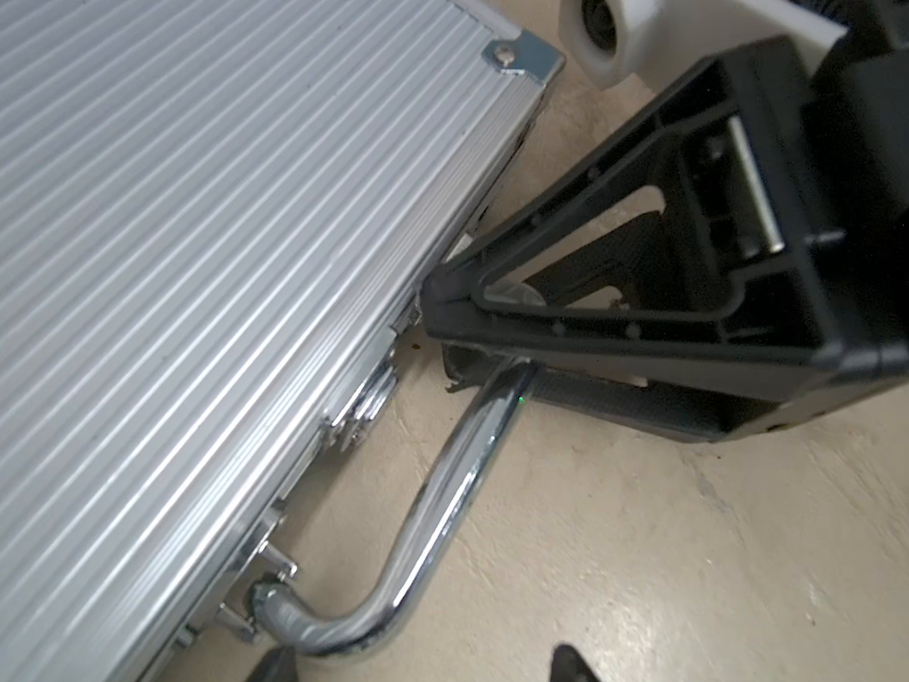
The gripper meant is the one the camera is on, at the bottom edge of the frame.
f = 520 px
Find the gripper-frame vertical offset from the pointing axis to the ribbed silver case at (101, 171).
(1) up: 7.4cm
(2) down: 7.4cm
1

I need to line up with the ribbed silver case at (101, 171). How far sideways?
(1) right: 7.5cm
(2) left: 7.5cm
2

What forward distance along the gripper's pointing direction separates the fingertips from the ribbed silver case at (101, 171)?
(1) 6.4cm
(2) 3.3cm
1

